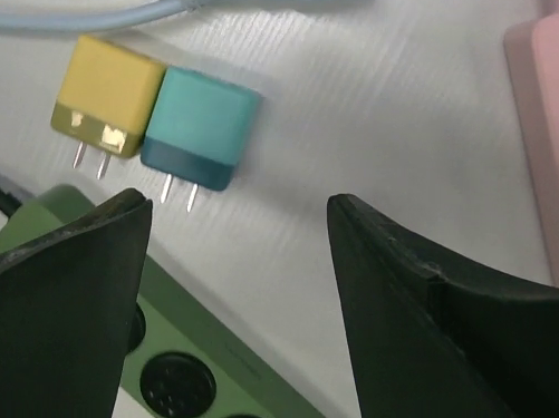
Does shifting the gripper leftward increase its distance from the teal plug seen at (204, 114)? No
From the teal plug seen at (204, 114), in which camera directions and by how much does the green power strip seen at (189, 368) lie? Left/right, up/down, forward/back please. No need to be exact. Left: 0 inches, then down: 5 inches, then forward: 1 inch
